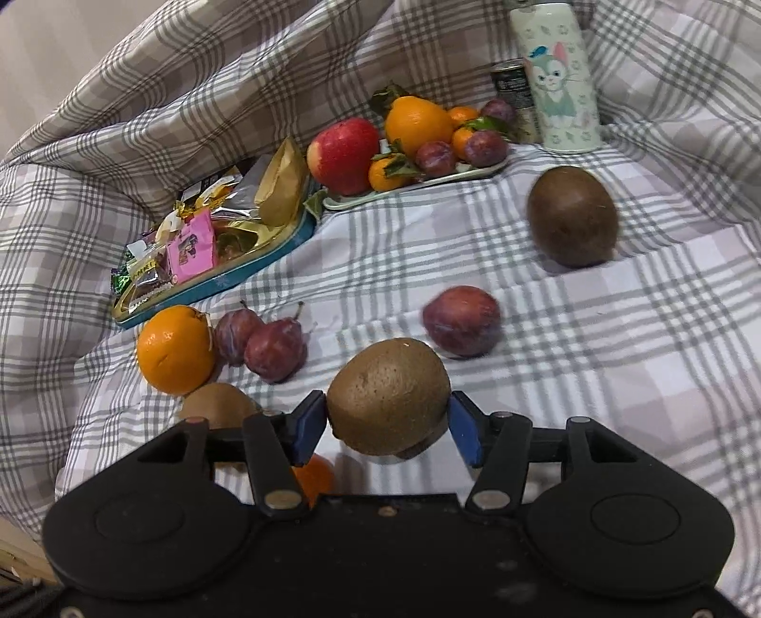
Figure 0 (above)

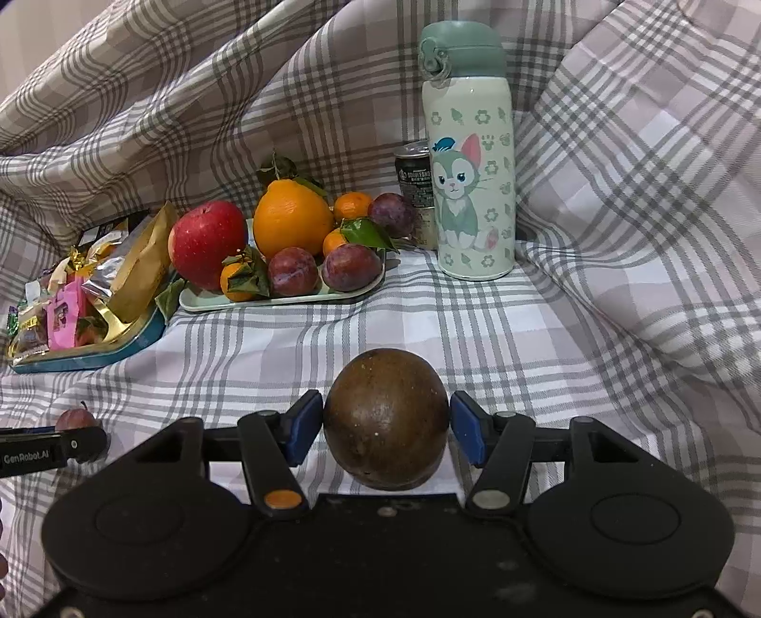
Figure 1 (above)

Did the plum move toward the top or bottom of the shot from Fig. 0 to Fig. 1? bottom
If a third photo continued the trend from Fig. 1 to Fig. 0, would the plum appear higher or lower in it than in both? higher
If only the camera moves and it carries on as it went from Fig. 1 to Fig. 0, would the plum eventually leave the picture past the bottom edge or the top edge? the top edge
